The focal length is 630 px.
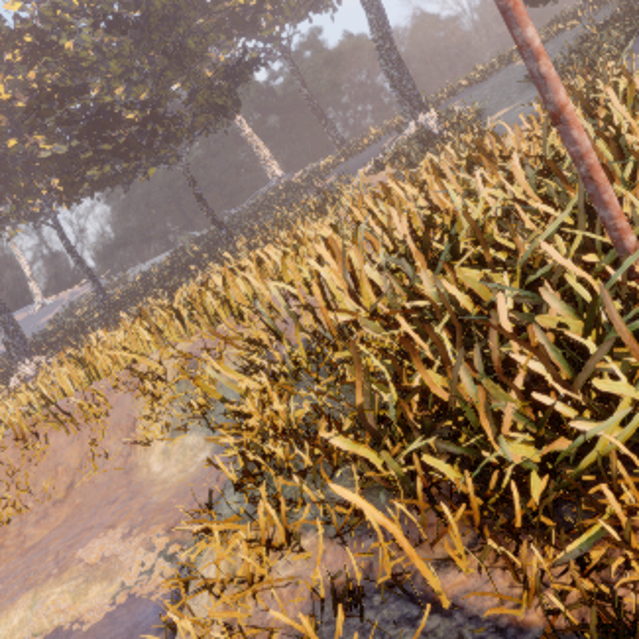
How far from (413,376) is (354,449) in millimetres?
912

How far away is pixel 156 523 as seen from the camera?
885 cm

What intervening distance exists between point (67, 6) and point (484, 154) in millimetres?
35202

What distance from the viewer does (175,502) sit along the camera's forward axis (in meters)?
9.29

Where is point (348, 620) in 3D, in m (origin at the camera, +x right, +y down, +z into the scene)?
(0.17, 1.98, 4.33)

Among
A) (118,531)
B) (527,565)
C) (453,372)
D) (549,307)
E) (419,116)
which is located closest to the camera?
(527,565)

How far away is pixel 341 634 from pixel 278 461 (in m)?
1.75

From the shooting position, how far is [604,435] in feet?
12.8

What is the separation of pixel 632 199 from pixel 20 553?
1079 centimetres

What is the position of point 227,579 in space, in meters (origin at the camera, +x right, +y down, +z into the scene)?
(-0.73, 1.97, 4.92)

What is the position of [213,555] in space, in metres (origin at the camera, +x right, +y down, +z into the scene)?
(-0.94, 2.02, 5.52)

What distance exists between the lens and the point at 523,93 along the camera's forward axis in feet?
96.3

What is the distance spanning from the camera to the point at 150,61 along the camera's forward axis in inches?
1499

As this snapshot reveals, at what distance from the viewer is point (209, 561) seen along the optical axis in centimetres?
551

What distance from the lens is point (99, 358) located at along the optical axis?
14.5m

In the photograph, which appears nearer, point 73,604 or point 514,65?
point 73,604

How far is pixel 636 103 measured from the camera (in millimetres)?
6958

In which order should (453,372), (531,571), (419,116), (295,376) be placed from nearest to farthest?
(531,571) < (453,372) < (295,376) < (419,116)

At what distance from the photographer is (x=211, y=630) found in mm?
5029

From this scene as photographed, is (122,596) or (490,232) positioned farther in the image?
(122,596)

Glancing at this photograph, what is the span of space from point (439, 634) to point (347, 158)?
151 ft

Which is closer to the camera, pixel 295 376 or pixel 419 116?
pixel 295 376

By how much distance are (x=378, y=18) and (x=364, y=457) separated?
116 ft
